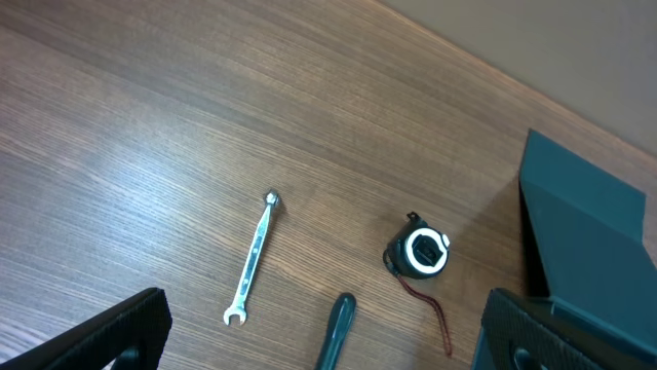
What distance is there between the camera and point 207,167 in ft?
1.109

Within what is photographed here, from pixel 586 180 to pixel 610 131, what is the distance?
0.109 meters

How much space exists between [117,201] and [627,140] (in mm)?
678

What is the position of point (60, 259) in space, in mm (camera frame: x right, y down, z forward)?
(-232, 63, 285)

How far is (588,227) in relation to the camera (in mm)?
412

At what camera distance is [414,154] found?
399 millimetres

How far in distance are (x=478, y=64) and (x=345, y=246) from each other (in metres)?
0.326

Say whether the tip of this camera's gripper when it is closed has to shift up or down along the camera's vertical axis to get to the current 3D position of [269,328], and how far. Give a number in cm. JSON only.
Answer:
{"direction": "down", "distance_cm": 9.9}

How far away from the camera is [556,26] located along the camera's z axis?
1.299 feet

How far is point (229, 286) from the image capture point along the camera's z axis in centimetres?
31.1

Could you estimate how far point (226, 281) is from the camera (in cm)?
31.2

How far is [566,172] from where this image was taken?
448mm

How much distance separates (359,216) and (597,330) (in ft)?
0.795

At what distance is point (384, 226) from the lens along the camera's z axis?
14.36 inches

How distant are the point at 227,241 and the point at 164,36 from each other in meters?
0.239

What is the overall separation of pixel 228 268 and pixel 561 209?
15.83 inches

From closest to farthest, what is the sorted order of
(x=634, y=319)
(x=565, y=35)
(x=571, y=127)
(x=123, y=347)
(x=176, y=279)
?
(x=123, y=347), (x=176, y=279), (x=634, y=319), (x=565, y=35), (x=571, y=127)

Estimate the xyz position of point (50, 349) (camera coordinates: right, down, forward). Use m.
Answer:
(-0.051, 0.030, 0.060)

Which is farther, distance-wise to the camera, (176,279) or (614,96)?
(614,96)

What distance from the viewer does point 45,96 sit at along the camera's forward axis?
320 millimetres

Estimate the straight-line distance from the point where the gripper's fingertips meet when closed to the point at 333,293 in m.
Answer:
0.248

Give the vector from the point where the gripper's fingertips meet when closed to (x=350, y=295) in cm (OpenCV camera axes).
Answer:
(2.2, 7.1, 22.4)

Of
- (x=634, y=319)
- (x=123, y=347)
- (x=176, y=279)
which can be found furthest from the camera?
(x=634, y=319)

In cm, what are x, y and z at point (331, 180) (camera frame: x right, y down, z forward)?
(0.3, -0.6, 36.5)

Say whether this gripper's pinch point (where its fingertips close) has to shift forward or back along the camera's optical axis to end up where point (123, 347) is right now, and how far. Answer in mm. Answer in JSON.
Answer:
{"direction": "back", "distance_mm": 21}

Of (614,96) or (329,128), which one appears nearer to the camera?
(329,128)
